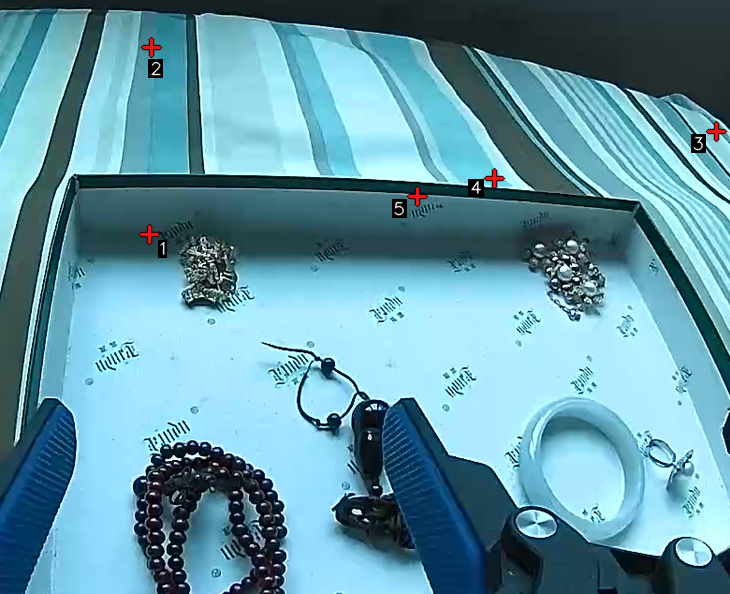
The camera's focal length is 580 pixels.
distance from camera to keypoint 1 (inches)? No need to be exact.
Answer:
10 inches
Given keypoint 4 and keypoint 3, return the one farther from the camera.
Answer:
Keypoint 3
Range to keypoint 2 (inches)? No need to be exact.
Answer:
16 inches
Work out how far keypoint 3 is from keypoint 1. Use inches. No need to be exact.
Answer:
28 inches
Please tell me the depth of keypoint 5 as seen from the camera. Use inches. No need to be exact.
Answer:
11 inches
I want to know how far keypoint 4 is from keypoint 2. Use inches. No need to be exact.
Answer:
11 inches
